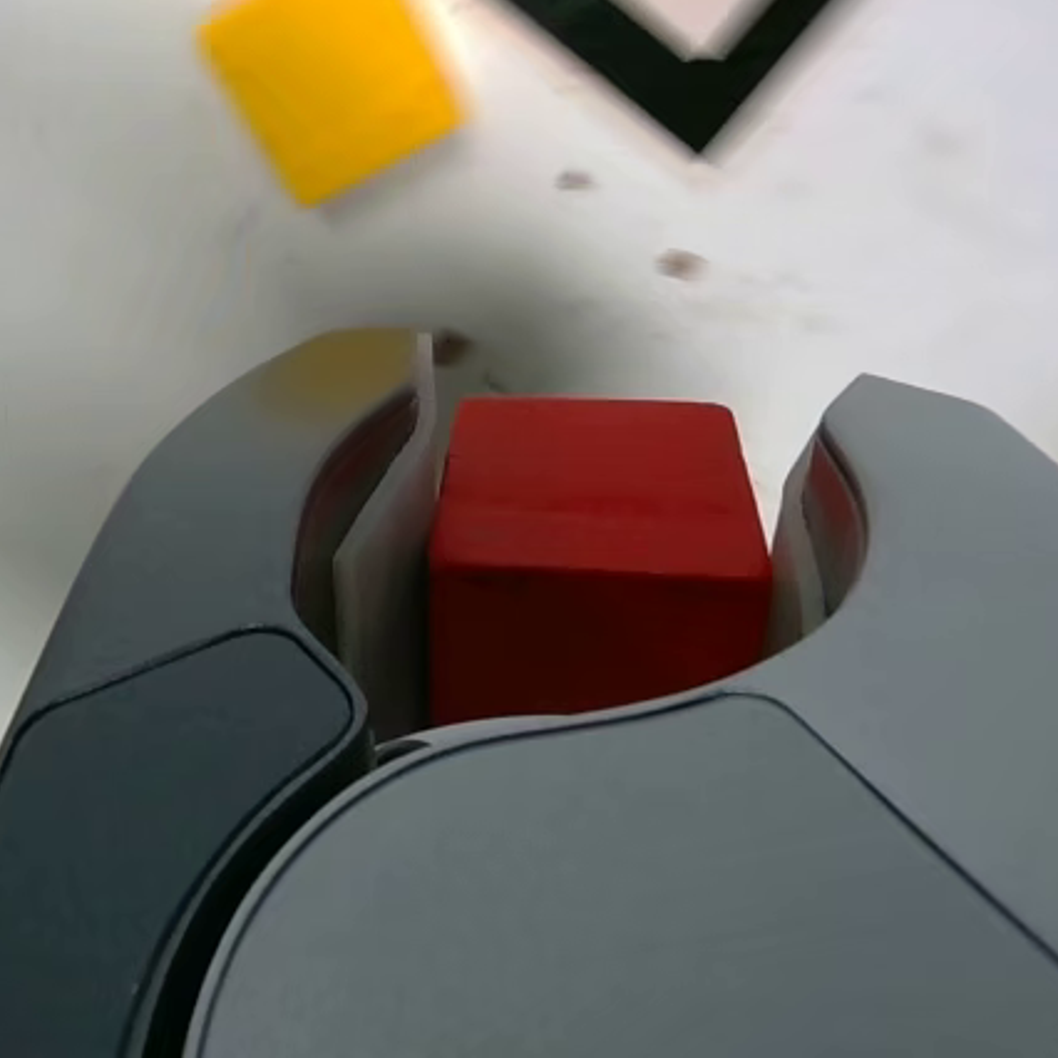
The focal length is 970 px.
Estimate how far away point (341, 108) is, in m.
0.184
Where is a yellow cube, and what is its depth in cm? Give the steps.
Pixel: (324, 58)
Opposite edges: (245, 115), (416, 19)
Apparent span = √((416 - 245)² + (115 - 19)²) = 196 px
Physical span ≈ 3.6 cm
Distance from the camera = focal length · physical span / apparent span = 970 · 3.6 / 196 = 17.8 cm
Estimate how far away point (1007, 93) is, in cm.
22.7
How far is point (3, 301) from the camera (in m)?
0.242
